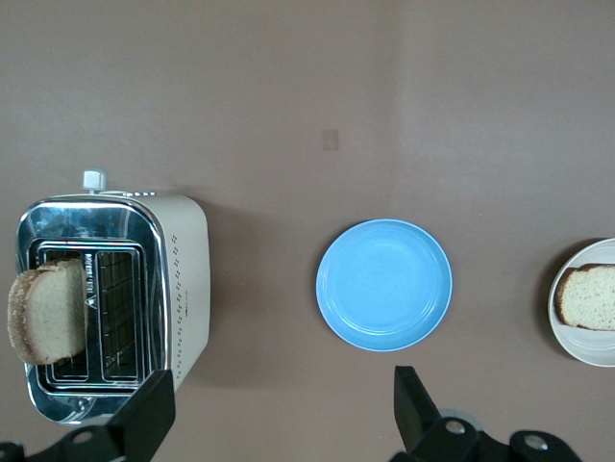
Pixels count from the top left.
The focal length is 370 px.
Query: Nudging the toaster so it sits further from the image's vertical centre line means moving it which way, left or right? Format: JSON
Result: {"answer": "left"}
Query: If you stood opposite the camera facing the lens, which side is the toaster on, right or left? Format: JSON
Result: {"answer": "right"}
